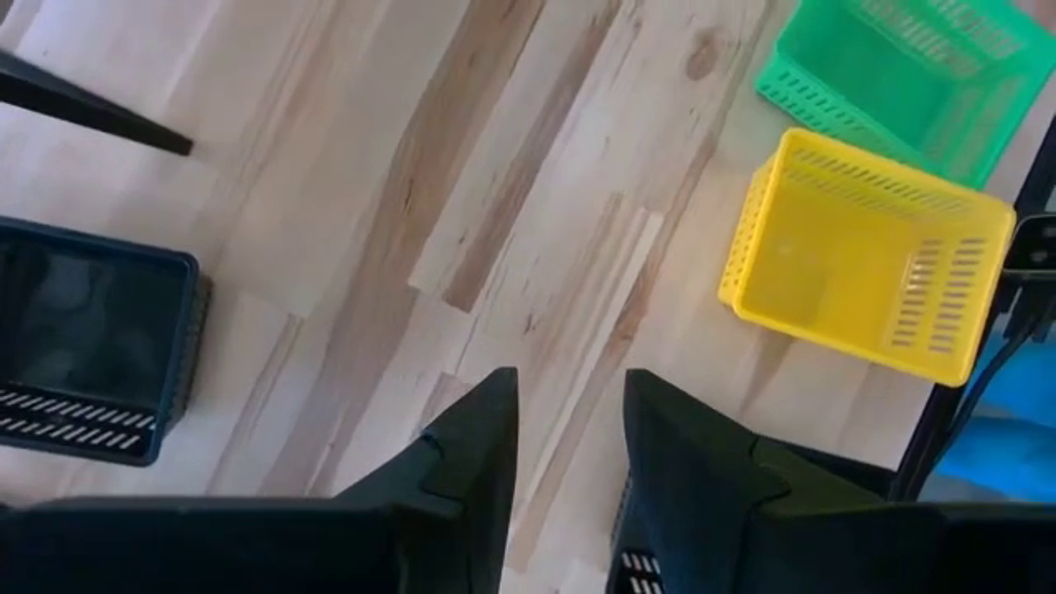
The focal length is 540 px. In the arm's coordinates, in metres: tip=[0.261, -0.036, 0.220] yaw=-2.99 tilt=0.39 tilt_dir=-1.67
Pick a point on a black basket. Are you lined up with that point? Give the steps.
Black basket: pixel (104, 297)
Going straight down, the gripper lands at: (511, 342)
Gap right in the image: about -0.246 m
Gap up in the image: about 0.030 m
Image right, in the arm's axes = (cos(yaw), sin(yaw)) = (cos(-2.99), sin(-2.99)) = (-0.989, -0.151)
Image up, in the arm's axes = (-sin(yaw), cos(yaw)) = (0.151, -0.989)
Move = gap right * image right + gap up * image up = -0.246 * (-0.989, -0.151) + 0.030 * (0.151, -0.989) = (0.248, 0.007) m
New position = tip + move = (0.261, -0.036) + (0.248, 0.007) = (0.509, -0.029) m
Length of the move = sqrt(0.248^2 + 0.007^2) = 0.248 m
Lined up (within 0.02 m)? 0.248 >= 0.02, so no
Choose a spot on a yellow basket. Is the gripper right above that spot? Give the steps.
Yellow basket: pixel (870, 245)
Going straight down, the gripper lands at: (511, 342)
Gap right in the image: about 0.250 m
Gap up in the image: about 0.066 m
Image right, in the arm's axes = (cos(yaw), sin(yaw)) = (cos(-2.99), sin(-2.99)) = (-0.989, -0.151)
Image up, in the arm's axes = (-sin(yaw), cos(yaw)) = (0.151, -0.989)
Move = gap right * image right + gap up * image up = 0.250 * (-0.989, -0.151) + 0.066 * (0.151, -0.989) = (-0.237, -0.103) m
New position = tip + move = (0.261, -0.036) + (-0.237, -0.103) = (0.024, -0.139) m
Length of the move = sqrt((-0.237)^2 + (-0.103)^2) = 0.258 m
Lined up (within 0.02 m)? 0.258 >= 0.02, so no
